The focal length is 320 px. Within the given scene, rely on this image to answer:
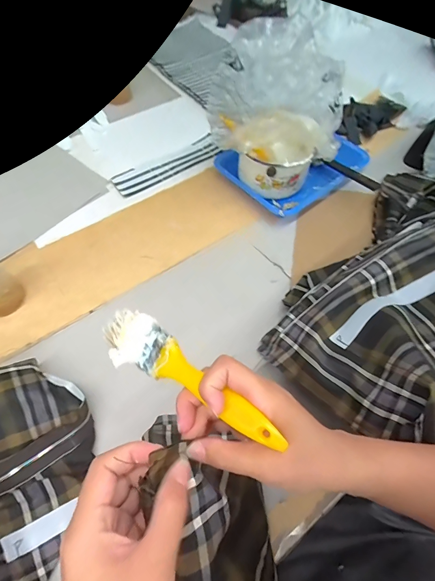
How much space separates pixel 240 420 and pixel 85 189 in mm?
570

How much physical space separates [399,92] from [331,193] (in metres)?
0.303

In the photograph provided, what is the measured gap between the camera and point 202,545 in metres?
0.215

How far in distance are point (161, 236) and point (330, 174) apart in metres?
0.347

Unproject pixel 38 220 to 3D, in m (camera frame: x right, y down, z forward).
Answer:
(-0.331, -0.129, 0.590)

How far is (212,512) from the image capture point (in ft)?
0.737

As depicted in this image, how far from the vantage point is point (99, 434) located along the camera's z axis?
40.0 cm

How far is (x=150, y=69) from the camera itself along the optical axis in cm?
78.2

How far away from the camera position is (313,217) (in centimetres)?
71.2

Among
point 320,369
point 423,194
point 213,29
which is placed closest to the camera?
point 320,369

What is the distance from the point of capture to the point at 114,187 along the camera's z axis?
624mm

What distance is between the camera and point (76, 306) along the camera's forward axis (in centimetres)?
50.5

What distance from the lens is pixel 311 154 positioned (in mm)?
544

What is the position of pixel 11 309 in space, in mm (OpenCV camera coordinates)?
(-316, 29, 487)

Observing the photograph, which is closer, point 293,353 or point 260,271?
point 293,353

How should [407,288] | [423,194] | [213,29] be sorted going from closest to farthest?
[407,288] < [423,194] < [213,29]

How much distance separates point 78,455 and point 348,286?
1.286 feet

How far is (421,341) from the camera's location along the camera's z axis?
0.358m

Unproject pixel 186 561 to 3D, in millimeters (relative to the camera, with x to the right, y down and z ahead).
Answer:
(-21, 179, 210)

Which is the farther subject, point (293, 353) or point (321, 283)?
point (321, 283)

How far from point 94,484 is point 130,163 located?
60.9 cm

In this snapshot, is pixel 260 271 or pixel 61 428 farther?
pixel 260 271

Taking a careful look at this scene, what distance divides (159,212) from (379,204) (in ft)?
1.304
